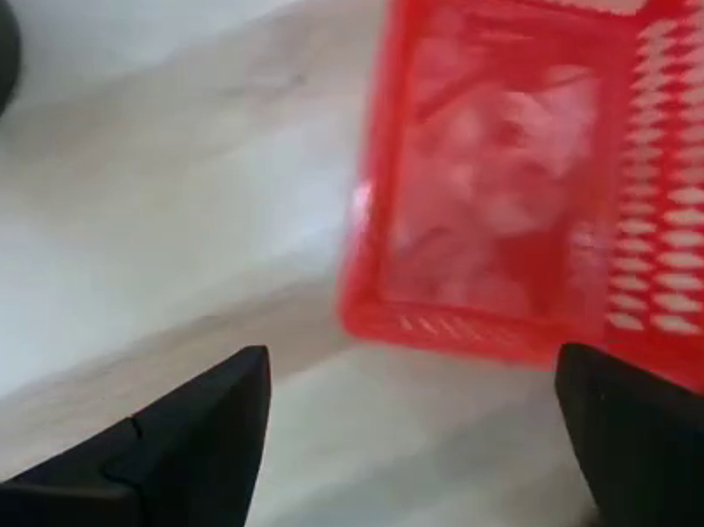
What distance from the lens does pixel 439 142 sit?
0.723 ft

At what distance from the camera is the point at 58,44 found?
0.713 ft

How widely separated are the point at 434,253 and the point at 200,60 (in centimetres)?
11.7

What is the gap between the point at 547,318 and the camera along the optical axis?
8.46 inches

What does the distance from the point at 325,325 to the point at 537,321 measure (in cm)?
8.1

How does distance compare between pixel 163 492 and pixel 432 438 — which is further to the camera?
pixel 432 438

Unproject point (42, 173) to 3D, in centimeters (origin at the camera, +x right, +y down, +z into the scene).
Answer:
(-11.5, -3.4, 21.3)

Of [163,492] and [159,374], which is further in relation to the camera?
[159,374]

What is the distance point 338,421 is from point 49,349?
10.9 cm

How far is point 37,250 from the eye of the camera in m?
0.210

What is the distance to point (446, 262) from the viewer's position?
0.217 meters

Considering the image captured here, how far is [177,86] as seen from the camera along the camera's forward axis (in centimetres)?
21.8

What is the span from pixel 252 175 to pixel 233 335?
61 mm

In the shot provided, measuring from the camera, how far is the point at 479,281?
0.216 metres

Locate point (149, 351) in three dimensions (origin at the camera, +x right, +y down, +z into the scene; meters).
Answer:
(-0.075, 0.033, 0.209)

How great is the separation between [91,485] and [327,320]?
0.514 ft

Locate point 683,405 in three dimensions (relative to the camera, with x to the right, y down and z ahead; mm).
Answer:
(45, 19, 75)

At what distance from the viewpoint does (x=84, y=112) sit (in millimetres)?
216

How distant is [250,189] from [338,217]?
35 mm

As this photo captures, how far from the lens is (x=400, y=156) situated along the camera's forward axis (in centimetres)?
21.8

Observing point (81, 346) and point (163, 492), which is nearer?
point (163, 492)
